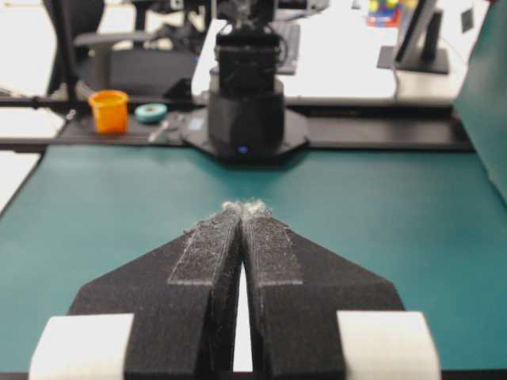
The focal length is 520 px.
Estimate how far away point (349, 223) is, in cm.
66.9
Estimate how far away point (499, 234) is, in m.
0.649
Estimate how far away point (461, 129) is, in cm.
92.8
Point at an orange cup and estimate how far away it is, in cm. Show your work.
Location: (108, 103)
Opposite edges: (93, 112), (127, 112)
Span in the image = 127 - 93 = 34 px
True span ≈ 5.7 cm
Distance = focal length * true span / span in the image = 520 * 5.7 / 34 = 87.2 cm
